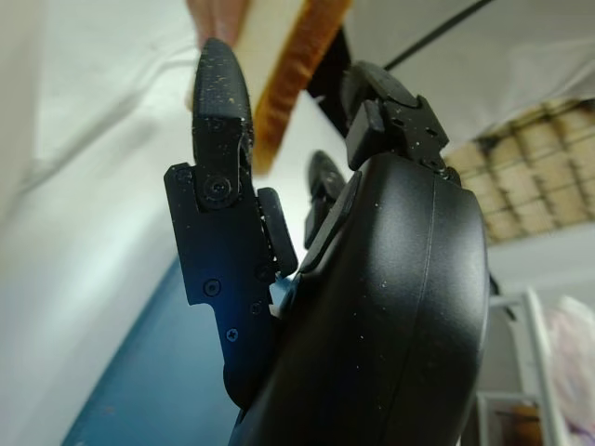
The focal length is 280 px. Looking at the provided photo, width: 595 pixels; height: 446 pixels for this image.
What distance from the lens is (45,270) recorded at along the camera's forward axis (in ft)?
0.52

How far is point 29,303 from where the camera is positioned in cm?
15.0

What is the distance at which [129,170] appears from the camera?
0.705 ft

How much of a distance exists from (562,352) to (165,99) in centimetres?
184.3

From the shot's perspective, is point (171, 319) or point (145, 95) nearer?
point (171, 319)

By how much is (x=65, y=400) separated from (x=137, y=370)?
0.04 metres

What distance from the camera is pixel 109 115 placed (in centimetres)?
22.0

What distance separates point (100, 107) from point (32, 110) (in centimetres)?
4.4

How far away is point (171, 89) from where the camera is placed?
27.2 cm

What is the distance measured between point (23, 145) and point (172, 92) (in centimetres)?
13.5

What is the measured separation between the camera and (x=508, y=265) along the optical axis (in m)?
3.16

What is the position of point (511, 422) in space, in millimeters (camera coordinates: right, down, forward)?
(1813, 1651, 2181)

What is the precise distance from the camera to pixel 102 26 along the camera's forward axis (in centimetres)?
24.3

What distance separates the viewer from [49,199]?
174 mm

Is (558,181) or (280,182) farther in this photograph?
(558,181)

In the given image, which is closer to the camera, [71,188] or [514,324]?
[71,188]

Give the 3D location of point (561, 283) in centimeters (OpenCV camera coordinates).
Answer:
(297.1, 71.1, 295.0)

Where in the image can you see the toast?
[293, 74]
